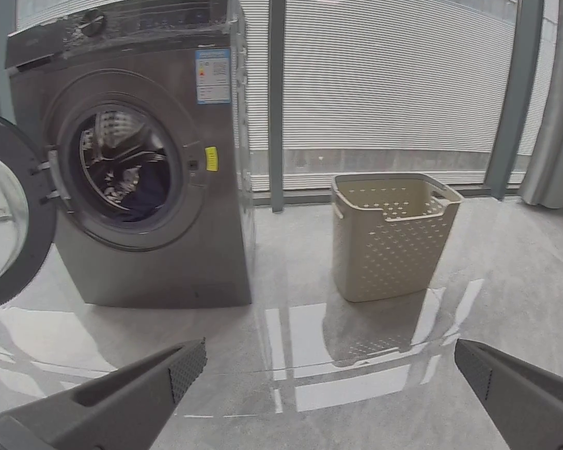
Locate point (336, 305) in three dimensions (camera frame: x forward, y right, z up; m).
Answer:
(0.828, 0.170, -0.260)

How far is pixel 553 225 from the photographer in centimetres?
111.5

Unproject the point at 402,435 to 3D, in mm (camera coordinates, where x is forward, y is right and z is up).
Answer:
(466, 246, -474)

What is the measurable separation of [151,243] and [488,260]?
1.25 metres

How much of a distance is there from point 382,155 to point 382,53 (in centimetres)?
55.6

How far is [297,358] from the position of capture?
677 millimetres

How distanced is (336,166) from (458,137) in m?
0.81

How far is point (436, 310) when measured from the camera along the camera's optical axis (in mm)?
759

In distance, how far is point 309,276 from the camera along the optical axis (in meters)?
0.96

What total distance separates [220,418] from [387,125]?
143.3 cm

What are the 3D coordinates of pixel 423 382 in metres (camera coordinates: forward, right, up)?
(0.568, 0.345, -0.410)

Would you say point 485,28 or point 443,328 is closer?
point 443,328

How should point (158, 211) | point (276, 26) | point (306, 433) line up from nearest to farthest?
point (306, 433), point (158, 211), point (276, 26)

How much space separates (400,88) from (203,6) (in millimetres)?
1135

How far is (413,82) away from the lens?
1.18 m

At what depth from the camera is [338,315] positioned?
2.609 feet

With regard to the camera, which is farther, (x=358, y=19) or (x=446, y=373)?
(x=358, y=19)

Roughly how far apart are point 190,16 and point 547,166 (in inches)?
78.12

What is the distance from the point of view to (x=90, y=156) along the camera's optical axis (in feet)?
2.02

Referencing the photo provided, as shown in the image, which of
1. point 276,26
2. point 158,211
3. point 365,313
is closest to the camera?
point 158,211

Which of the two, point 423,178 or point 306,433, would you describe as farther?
point 423,178

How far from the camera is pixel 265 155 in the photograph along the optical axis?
4.297ft

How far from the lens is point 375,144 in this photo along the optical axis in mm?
1363
